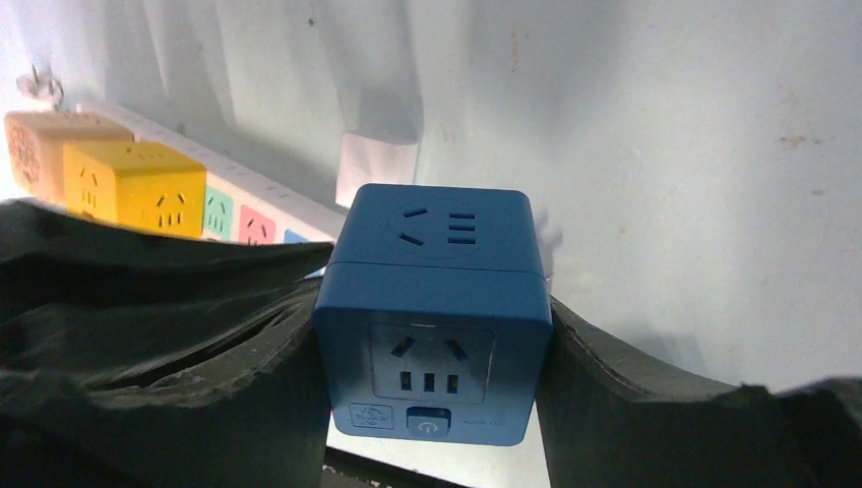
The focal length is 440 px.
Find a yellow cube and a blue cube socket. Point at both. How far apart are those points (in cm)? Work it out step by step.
Yellow cube: pixel (135, 185), depth ≈ 25.9 cm
Blue cube socket: pixel (432, 312), depth ≈ 10.4 cm
Difference in the image plane ≈ 18.6 cm
Depth difference = 25.9 − 10.4 = 15.5 cm
Total distance = √(difference in the image plane² + depth difference²) = √(18.6² + 15.5²) = 24.2 cm
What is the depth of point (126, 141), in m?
0.29
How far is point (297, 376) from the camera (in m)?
0.10
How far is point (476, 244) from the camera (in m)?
0.12
